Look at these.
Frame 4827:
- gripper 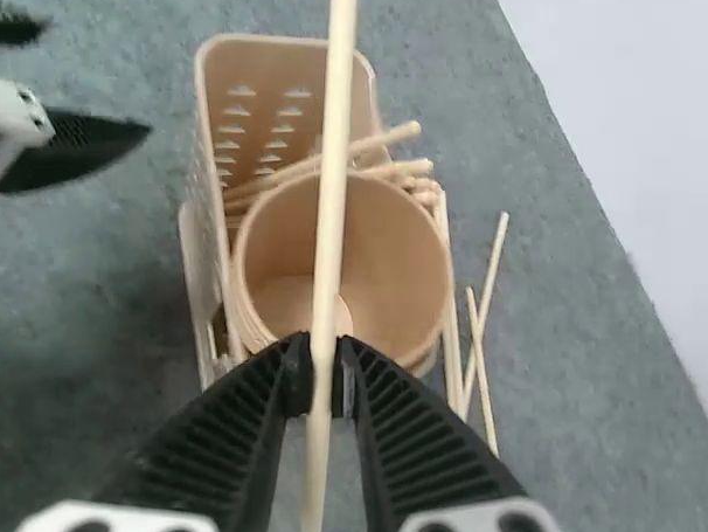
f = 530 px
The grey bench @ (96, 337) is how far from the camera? 316 mm
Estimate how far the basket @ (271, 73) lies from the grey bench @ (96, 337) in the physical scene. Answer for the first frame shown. 185 mm
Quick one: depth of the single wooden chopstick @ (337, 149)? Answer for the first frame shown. 130 mm
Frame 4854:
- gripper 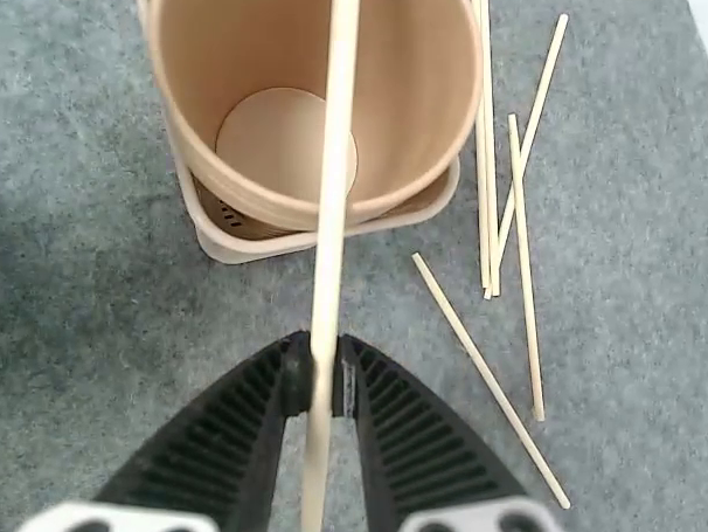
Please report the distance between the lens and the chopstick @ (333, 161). 127 mm
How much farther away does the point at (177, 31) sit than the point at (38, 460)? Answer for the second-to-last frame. 137 mm
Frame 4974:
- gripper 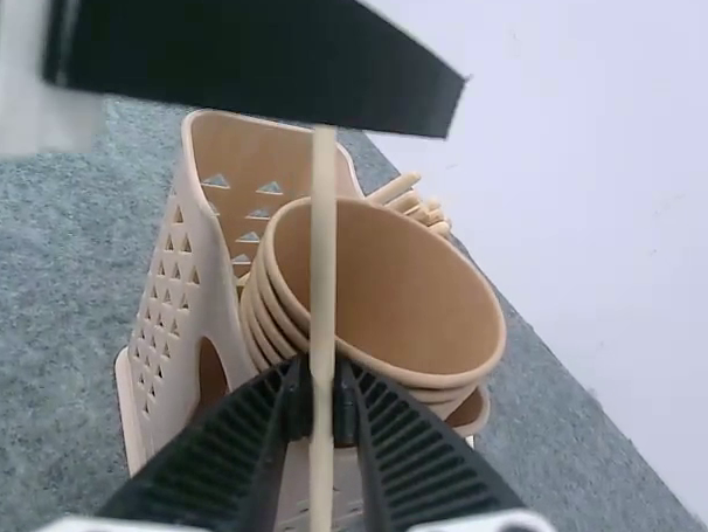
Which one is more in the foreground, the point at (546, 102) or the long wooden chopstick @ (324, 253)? the long wooden chopstick @ (324, 253)
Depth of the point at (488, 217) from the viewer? 661 mm
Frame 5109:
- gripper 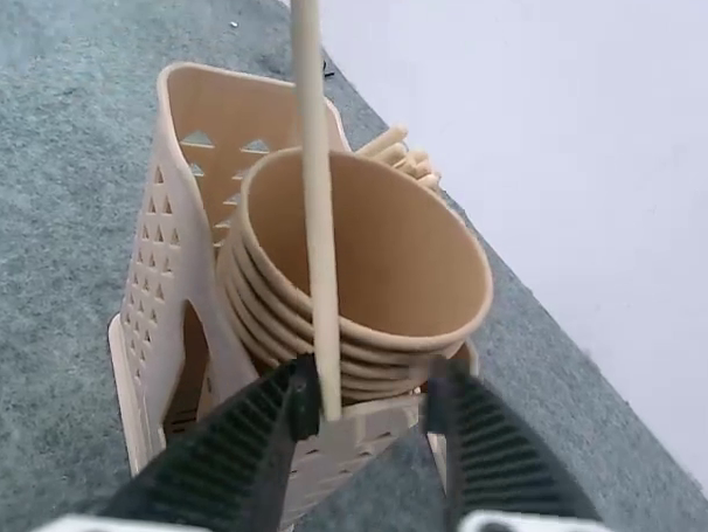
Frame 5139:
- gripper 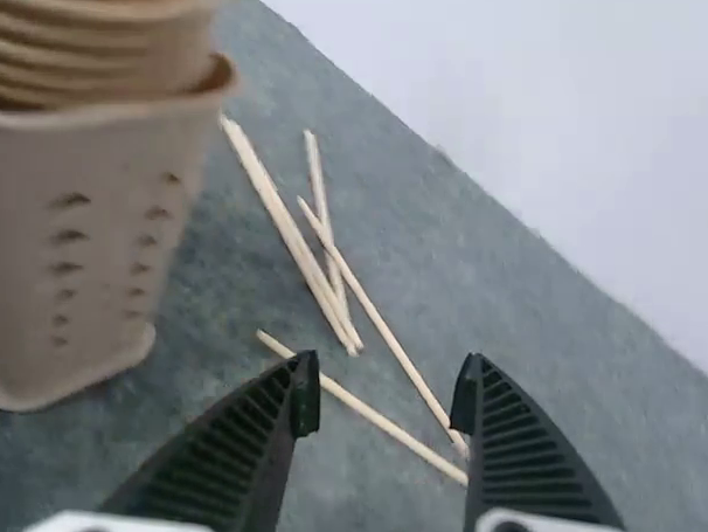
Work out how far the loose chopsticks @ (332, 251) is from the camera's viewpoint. 355 mm
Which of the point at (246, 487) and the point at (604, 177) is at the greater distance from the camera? the point at (604, 177)
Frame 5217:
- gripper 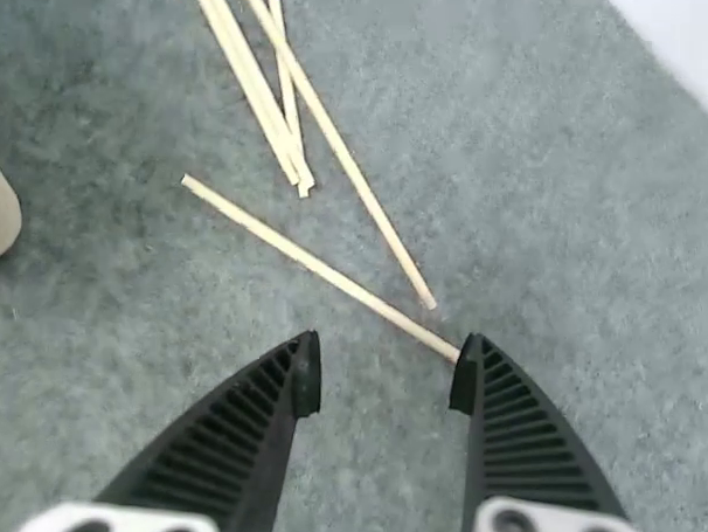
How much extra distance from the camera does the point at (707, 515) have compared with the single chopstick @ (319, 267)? 68 mm
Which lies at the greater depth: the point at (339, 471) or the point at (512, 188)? the point at (512, 188)
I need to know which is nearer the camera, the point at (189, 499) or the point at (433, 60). the point at (189, 499)
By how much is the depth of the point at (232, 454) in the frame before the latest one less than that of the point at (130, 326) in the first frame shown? 233 mm
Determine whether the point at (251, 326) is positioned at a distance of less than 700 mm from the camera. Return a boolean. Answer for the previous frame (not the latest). true
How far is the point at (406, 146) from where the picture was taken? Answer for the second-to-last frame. 481 mm
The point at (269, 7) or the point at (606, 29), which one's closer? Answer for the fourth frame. the point at (606, 29)
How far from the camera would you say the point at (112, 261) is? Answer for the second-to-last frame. 181 mm
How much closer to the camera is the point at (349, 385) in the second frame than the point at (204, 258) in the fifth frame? 182 mm
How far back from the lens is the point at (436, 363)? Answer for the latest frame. 283 mm
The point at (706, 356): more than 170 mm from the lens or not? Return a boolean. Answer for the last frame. true
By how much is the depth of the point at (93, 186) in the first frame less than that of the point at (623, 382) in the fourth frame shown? 210 mm
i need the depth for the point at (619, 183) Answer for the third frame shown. 553 mm
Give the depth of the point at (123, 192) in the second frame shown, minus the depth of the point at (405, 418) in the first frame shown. 176 mm
